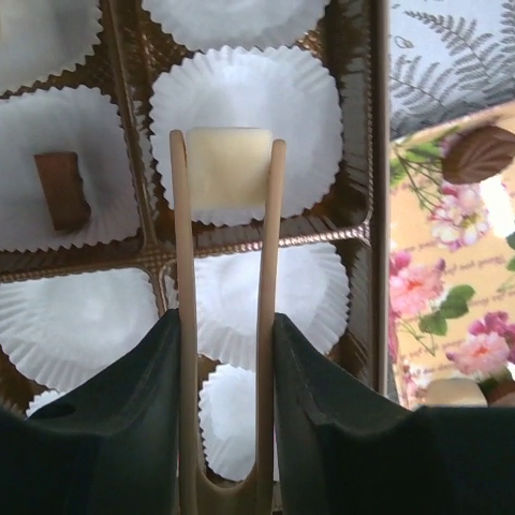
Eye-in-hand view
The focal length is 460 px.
The photo shows the white paper cup at 236,86, relative to the chocolate at 483,152, on the left.
The translation of the chocolate at 483,152 that puts it where the flower-patterned tray at 486,235 is, in camera coordinates, is 0.02 m right, 0.04 m down and 0.03 m forward.
Sliding the white paper cup at 236,86 over to the flower-patterned tray at 486,235 would move it in the image in this vertical direction: down.
